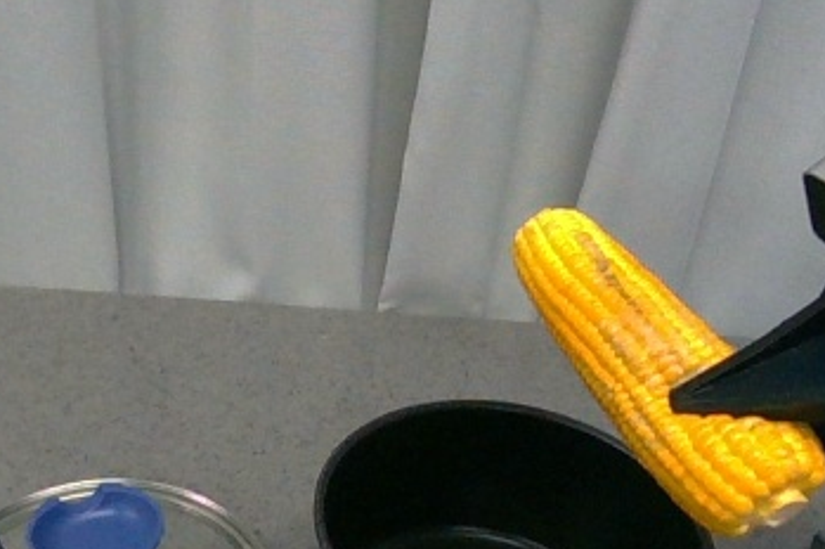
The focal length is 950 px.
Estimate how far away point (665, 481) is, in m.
0.318
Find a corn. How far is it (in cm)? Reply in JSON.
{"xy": [738, 474], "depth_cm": 29.5}
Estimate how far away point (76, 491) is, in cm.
52.0
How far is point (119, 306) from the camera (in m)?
0.703
